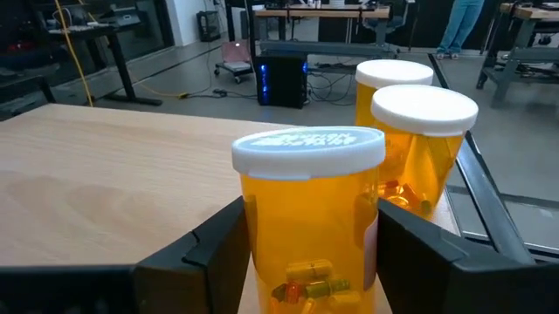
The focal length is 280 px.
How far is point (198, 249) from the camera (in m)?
0.064
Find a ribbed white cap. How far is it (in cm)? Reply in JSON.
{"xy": [381, 73], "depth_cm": 16.6}
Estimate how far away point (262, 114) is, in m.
2.701
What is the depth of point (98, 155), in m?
0.221
